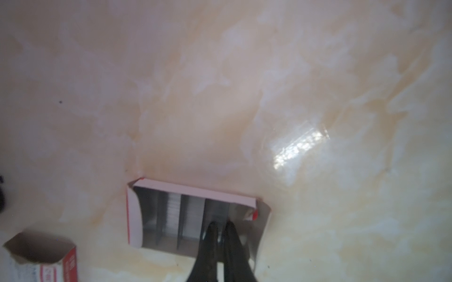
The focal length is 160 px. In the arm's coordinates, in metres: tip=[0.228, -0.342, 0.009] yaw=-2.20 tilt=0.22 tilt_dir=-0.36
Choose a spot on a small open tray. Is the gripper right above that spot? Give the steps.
Small open tray: pixel (195, 193)
Spot straight below the gripper: (219, 227)
Gap right in the picture ≈ -0.012 m
Gap up in the picture ≈ 0.023 m
Picture right, in the arm's axes = (cos(yaw), sin(yaw)) = (cos(-2.20), sin(-2.20)) = (-0.589, -0.808)
Picture up, in the arm's axes = (-sin(yaw), cos(yaw)) = (0.808, -0.589)
Move = gap right × picture right + gap up × picture up = -0.012 × (-0.589, -0.808) + 0.023 × (0.808, -0.589) = (0.026, -0.004) m
New position = tip + move = (0.228, -0.342) + (0.026, -0.004) = (0.254, -0.346) m
Distance to move = √(0.026² + (-0.004)²) = 0.026 m
Lined up (within 0.02 m)? 0.026 ≥ 0.02, so no
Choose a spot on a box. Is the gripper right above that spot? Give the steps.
Box: pixel (39, 264)
Spot straight below the gripper: (219, 227)
Gap right in the picture ≈ -0.113 m
Gap up in the picture ≈ -0.024 m
Picture right, in the arm's axes = (cos(yaw), sin(yaw)) = (cos(-2.20), sin(-2.20)) = (-0.589, -0.808)
Picture up, in the arm's axes = (-sin(yaw), cos(yaw)) = (0.808, -0.589)
Move = gap right × picture right + gap up × picture up = -0.113 × (-0.589, -0.808) + (-0.024) × (0.808, -0.589) = (0.047, 0.105) m
New position = tip + move = (0.228, -0.342) + (0.047, 0.105) = (0.275, -0.237) m
Distance to move = √(0.047² + 0.105²) = 0.115 m
Lined up (within 0.02 m)? 0.115 ≥ 0.02, so no
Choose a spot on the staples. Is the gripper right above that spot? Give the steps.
Staples: pixel (174, 214)
Spot straight below the gripper: (219, 227)
Gap right in the picture ≈ -0.027 m
Gap up in the picture ≈ 0.008 m
Picture right, in the arm's axes = (cos(yaw), sin(yaw)) = (cos(-2.20), sin(-2.20)) = (-0.589, -0.808)
Picture up, in the arm's axes = (-sin(yaw), cos(yaw)) = (0.808, -0.589)
Move = gap right × picture right + gap up × picture up = -0.027 × (-0.589, -0.808) + 0.008 × (0.808, -0.589) = (0.022, 0.017) m
New position = tip + move = (0.228, -0.342) + (0.022, 0.017) = (0.250, -0.325) m
Distance to move = √(0.022² + 0.017²) = 0.028 m
Lined up (within 0.02 m)? 0.028 ≥ 0.02, so no
